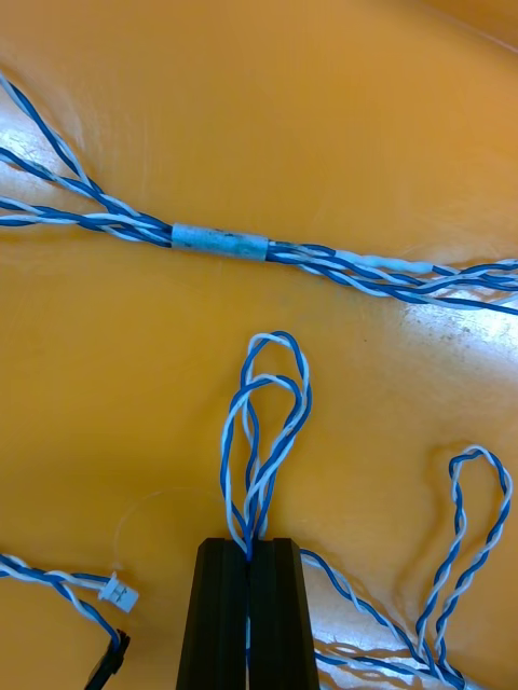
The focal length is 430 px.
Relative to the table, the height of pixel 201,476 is 0 centimetres.
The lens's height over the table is 9 centimetres.
